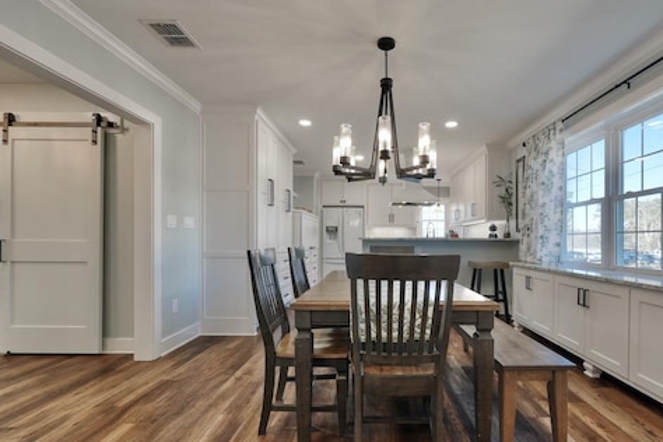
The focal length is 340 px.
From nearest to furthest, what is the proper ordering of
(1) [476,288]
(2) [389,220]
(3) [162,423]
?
(3) [162,423] → (1) [476,288] → (2) [389,220]

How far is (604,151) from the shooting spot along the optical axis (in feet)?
9.71

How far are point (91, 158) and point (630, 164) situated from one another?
15.3 ft

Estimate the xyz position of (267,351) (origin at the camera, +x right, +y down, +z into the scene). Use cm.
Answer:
(-32, 69, 182)

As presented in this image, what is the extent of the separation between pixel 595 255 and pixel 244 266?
3.57 meters

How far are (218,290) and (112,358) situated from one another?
3.58 ft

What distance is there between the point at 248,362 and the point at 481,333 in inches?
82.3

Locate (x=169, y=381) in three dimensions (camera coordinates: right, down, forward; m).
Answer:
(-1.17, 1.20, 2.64)

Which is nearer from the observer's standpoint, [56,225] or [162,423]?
[162,423]

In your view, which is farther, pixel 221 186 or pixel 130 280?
pixel 221 186

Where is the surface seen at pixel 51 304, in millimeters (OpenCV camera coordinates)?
(-2462, 764, 3353)

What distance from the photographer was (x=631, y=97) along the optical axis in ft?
8.19

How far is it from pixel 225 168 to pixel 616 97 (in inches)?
149

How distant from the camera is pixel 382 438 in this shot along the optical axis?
5.66 feet

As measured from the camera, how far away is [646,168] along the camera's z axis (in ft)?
8.11

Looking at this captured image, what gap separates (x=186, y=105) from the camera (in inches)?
149

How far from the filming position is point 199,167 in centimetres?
397

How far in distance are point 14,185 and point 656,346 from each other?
16.7 ft

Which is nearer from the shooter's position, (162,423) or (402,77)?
(162,423)

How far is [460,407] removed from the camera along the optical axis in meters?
2.02

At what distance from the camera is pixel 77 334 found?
3.30 meters

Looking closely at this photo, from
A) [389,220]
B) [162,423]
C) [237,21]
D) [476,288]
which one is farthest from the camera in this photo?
[389,220]

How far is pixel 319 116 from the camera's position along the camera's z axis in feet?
13.6
